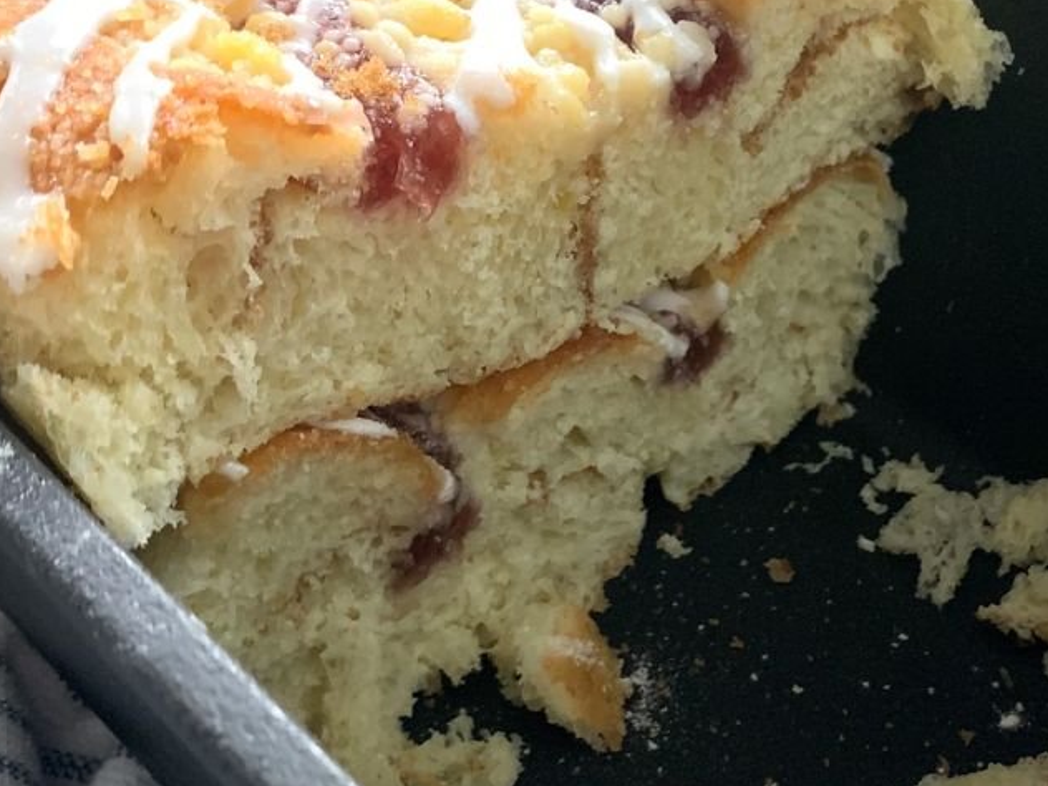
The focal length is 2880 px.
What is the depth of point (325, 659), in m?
0.344
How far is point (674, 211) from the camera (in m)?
0.347
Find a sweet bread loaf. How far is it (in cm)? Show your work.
Pixel: (521, 494)
Edge pixels: (252, 672), (897, 236)
Size in the image = sqrt((897 - 252)^2 + (672 - 236)^2) = 779 px
Actual size ≈ 9.5 cm
Depth = focal length * actual size / size in the image = 2880 * 9.5 / 779 = 35.1 cm
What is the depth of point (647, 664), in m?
0.354
